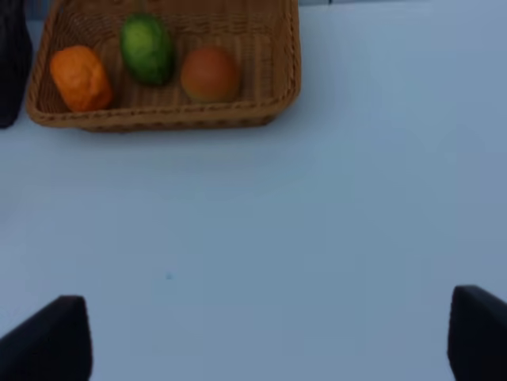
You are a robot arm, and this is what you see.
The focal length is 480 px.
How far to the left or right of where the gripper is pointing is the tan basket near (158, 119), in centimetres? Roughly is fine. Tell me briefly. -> 10 cm to the left or so.
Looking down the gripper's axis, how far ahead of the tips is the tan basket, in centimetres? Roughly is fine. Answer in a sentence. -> It's 39 cm.
